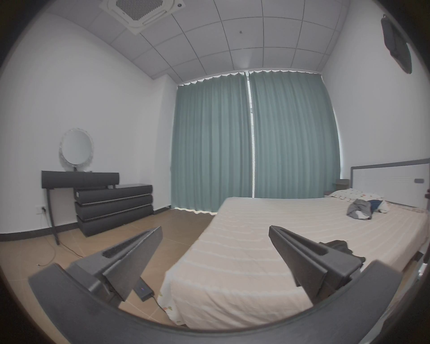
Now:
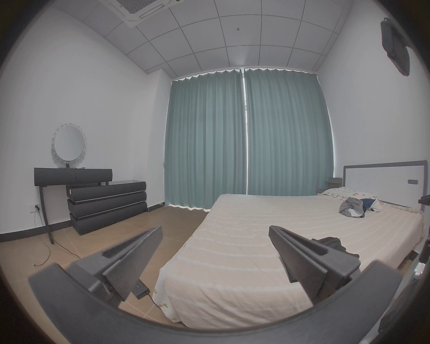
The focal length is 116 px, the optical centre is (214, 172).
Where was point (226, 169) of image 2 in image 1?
[233, 172]
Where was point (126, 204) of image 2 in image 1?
[133, 207]
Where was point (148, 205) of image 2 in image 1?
[155, 208]
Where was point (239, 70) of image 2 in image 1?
[243, 73]
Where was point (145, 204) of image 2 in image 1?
[151, 207]
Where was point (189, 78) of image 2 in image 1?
[194, 82]
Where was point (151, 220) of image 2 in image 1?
[158, 223]
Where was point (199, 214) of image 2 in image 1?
[205, 217]
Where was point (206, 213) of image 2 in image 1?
[212, 216]
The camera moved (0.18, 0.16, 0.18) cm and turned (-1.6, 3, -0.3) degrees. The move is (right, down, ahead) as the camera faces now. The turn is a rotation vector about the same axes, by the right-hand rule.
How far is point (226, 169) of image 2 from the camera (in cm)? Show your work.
Match in image 1: (233, 172)
Lens distortion: small
Corrected for the turn = (233, 172) rotated by (1.6, -3, 0.3) degrees = (227, 169)
Parallax in x = 227 - 226 = 1 px, too small to triangulate
Estimated depth ~ 202.7 cm
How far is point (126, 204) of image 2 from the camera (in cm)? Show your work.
Match in image 1: (133, 207)
Lens distortion: too large to triangulate
Estimated depth ~ 145.9 cm
